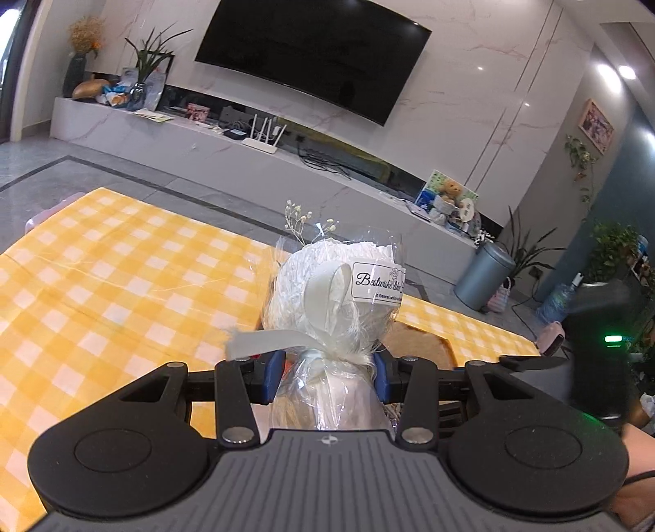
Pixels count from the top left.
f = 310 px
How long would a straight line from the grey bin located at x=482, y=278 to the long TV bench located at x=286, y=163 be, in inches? My estimate is 52.1 in.
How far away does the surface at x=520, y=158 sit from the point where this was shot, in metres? Approximately 1.716 m.
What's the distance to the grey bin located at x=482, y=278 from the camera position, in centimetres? Estimated at 169.9 cm.
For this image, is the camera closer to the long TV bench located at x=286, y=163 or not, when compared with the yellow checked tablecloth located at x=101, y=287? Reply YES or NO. NO
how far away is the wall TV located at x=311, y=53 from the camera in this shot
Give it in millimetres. The wall TV located at x=311, y=53 sits about 1362 mm away.
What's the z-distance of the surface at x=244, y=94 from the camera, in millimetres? Close to 1577 mm.
